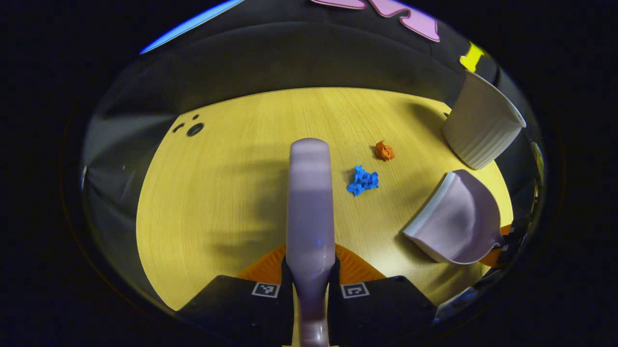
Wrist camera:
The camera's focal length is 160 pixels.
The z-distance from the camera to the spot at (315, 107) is 33.0 centimetres.
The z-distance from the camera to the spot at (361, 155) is 25.5 centimetres.
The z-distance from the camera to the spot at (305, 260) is 9.7 centimetres.
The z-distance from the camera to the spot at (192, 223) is 18.5 centimetres.
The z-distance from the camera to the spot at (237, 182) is 22.6 centimetres.
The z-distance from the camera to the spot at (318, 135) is 27.9 centimetres.
